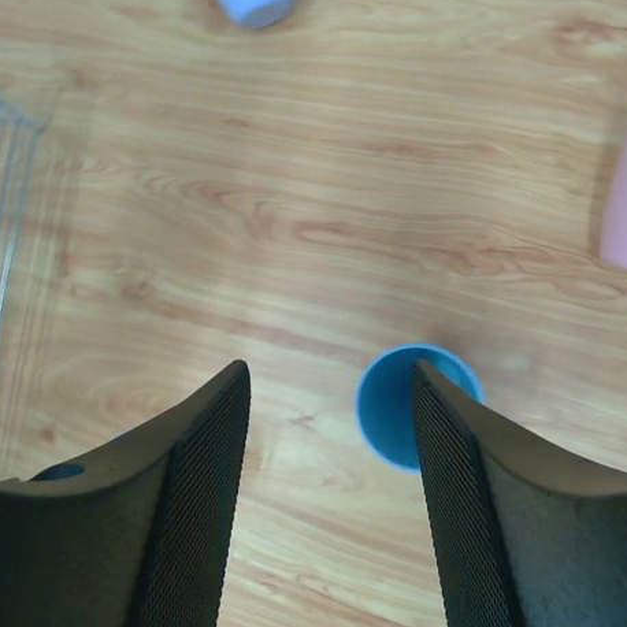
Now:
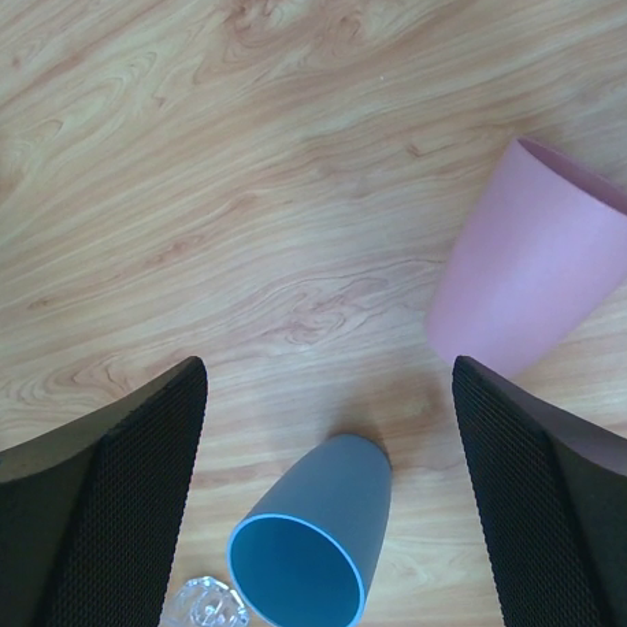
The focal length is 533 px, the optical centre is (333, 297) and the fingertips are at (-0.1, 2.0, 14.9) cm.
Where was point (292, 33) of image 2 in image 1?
[597, 64]
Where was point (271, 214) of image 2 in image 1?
[498, 168]
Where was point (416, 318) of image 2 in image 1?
[558, 297]
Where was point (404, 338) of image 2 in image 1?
[541, 308]
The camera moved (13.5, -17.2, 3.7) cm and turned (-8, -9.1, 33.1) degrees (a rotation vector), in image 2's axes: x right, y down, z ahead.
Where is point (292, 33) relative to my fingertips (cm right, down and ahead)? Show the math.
Same point in image 1: (597, 64)
Lens distortion: small
Corrected for the turn = (597, 64) rotated by (8, 9.1, -33.1) degrees = (508, -207)
Parallax in y = -207 - 33 = -240 px
Pixels from centre = -207 - 297 = -504 px
Depth = (focal length * move down - pixels from centre * move ahead) / parallax = (533 * (-17.2) - (-504) * 3.7) / (-240) = (-9167.6 - (-1864.8)) / (-240) = -7302.8 / (-240) = 30.4 cm
Right of the camera ~ -2.4 cm
Down from the camera ~ -15.2 cm
Offset = (right, down, depth) - fingertips = (-2.4, -15.2, 30.4) - (-0.1, 2.0, 14.9) = (-2.3, -17.2, 15.5) cm
Between the fingers? no
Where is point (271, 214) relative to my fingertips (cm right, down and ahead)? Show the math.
Same point in image 1: (498, 168)
Lens distortion: small
Corrected for the turn = (498, 168) rotated by (8, 9.1, -33.1) degrees = (470, -23)
Parallax in y = -23 - 214 = -237 px
Pixels from centre = -23 - 297 = -320 px
Depth = (focal length * move down - pixels from centre * move ahead) / parallax = (533 * (-17.2) - (-320) * 3.7) / (-237) = (-9167.6 - (-1184)) / (-237) = -7983.6 / (-237) = 33.7 cm
Right of the camera = (x - centre x) * depth / focal length = (271 - 333) * 33.7 / 533 = -3.9 cm
Down from the camera = (y - centre y) * depth / focal length = (214 - 297) * 33.7 / 533 = -5.2 cm
Offset = (right, down, depth) - fingertips = (-3.9, -5.2, 33.7) - (-0.1, 2.0, 14.9) = (-3.8, -7.2, 18.8) cm
Between the fingers? no
